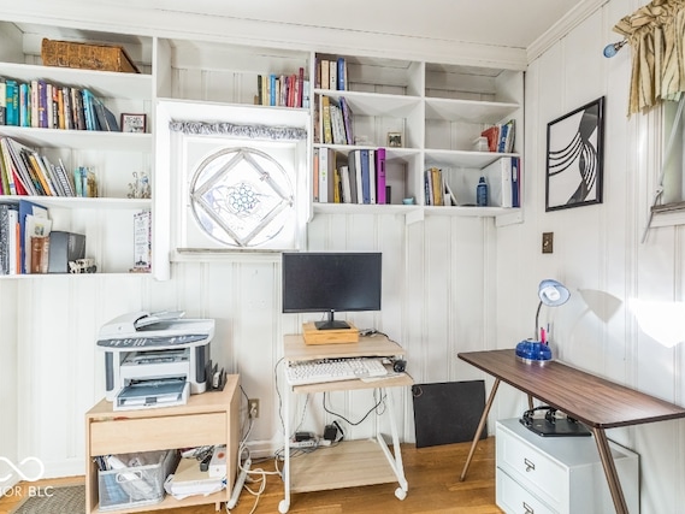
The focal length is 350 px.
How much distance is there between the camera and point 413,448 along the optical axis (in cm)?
226

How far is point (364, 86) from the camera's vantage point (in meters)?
2.29

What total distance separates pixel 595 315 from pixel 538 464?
2.36 ft

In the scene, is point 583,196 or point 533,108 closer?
point 583,196

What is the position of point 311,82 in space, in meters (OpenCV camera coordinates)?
(-0.17, -0.95, 1.91)

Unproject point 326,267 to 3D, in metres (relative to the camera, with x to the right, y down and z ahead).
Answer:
(-0.09, 0.06, 2.02)

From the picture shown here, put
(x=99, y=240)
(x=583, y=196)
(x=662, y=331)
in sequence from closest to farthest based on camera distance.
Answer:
(x=662, y=331) < (x=583, y=196) < (x=99, y=240)

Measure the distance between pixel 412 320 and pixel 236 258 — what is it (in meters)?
1.20

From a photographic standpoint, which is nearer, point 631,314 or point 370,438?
point 631,314

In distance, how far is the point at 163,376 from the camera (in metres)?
1.75

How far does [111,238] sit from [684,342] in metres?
2.72

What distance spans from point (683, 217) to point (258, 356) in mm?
2131

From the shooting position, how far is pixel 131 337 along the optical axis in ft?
5.61

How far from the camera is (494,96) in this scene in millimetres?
2413

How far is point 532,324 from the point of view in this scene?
2.08 meters

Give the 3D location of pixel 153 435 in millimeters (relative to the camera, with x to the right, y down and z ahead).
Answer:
(-881, 831, 1640)

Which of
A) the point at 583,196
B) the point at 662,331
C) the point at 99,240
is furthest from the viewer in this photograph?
the point at 99,240

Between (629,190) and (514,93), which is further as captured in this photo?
(514,93)

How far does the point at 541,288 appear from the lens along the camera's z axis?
5.64 feet

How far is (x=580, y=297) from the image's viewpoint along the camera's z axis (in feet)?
5.69

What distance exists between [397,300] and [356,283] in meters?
0.41

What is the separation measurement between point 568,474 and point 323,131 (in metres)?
1.92

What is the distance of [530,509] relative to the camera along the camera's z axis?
5.02 feet
